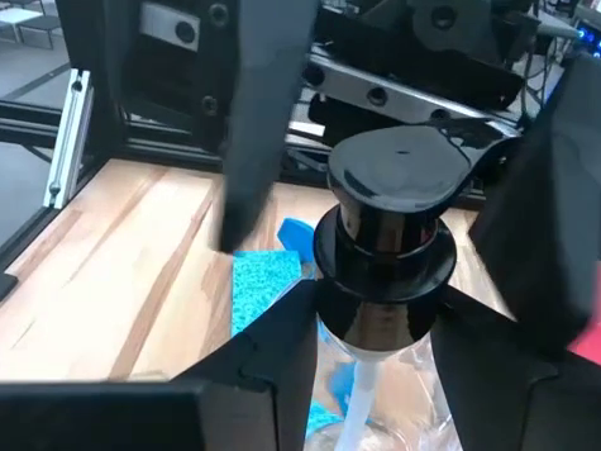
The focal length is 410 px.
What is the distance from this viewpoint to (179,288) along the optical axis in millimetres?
358

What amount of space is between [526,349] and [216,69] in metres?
0.106

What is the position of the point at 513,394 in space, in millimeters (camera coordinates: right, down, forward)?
(34, 27, 61)

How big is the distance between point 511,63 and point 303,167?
0.374 metres

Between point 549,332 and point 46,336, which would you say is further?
point 46,336

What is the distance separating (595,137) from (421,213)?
4.4cm

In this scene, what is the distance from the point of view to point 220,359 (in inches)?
2.60

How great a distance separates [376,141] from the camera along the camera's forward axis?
0.274 ft

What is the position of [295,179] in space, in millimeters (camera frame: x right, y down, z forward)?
(-5, -54, 490)

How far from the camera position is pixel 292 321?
0.080 metres

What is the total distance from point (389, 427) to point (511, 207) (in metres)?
0.237

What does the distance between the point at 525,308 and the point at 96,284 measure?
35.4 cm

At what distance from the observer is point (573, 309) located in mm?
63

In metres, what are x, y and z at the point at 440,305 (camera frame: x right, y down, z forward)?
(0.032, 0.018, 0.091)

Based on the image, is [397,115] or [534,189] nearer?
[534,189]

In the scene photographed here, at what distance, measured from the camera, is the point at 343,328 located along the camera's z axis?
0.089 metres

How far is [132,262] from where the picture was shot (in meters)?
0.378

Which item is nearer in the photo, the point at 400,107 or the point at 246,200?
the point at 246,200

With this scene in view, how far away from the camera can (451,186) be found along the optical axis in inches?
2.90

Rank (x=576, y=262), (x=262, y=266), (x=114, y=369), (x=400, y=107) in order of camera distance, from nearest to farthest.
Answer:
(x=576, y=262), (x=400, y=107), (x=114, y=369), (x=262, y=266)

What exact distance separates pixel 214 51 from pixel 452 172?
0.256ft

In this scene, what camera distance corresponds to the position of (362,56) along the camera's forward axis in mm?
131

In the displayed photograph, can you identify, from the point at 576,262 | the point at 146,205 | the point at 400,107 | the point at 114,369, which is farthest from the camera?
the point at 146,205
